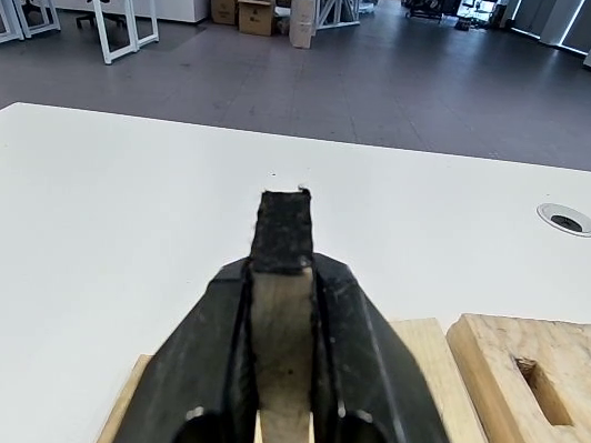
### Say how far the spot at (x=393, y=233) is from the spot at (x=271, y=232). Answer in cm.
26.4 centimeters

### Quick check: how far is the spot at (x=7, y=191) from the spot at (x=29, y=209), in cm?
4.2 centimeters

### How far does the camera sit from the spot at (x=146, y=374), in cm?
5.6 centimeters

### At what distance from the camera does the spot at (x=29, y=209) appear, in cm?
29.6 centimeters

